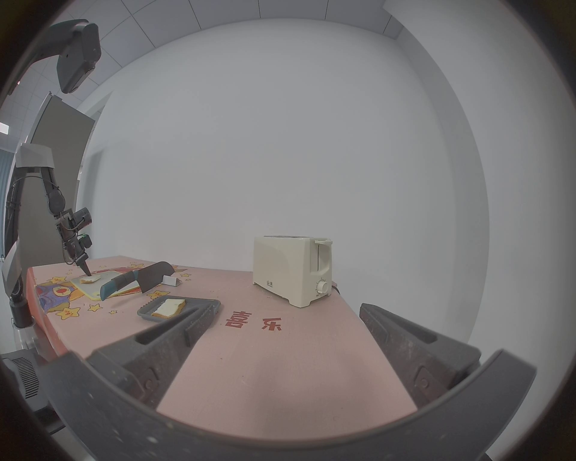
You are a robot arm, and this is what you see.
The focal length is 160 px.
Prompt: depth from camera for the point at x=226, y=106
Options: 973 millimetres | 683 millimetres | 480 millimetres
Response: 683 millimetres

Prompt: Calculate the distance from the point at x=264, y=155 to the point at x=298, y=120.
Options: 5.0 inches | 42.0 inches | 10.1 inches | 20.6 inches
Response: 10.1 inches

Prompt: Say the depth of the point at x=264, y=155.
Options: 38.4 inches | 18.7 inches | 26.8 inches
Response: 26.8 inches

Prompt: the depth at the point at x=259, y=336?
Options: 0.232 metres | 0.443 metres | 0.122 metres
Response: 0.232 metres

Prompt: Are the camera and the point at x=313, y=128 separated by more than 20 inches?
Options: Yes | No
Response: Yes

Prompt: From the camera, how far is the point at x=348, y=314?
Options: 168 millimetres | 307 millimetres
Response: 307 millimetres

